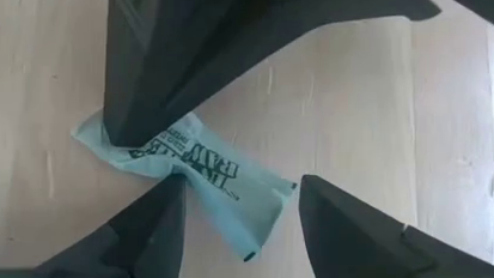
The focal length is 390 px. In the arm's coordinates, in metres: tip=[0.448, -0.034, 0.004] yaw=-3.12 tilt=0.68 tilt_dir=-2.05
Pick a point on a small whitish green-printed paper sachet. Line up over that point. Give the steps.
Small whitish green-printed paper sachet: pixel (245, 194)
Going straight down, the gripper lands at: (229, 199)
Error right in the image ≈ 0.006 m
Error up in the image ≈ 0.002 m
Image right, in the arm's axes = (cos(yaw), sin(yaw)) = (cos(-3.12), sin(-3.12)) = (-1.000, -0.022)
Image up, in the arm's axes = (-sin(yaw), cos(yaw)) = (0.022, -1.000)
Move = error right × image right + error up × image up = 0.006 × (-1.000, -0.022) + 0.002 × (0.022, -1.000) = (-0.006, -0.002) m
Target = tip + move = (0.448, -0.034) + (-0.006, -0.002) = (0.442, -0.036) m
Distance to move = √((-0.006)² + (-0.002)²) = 0.006 m
Lined up already (within 0.02 m)? 0.006 < 0.02, so yes
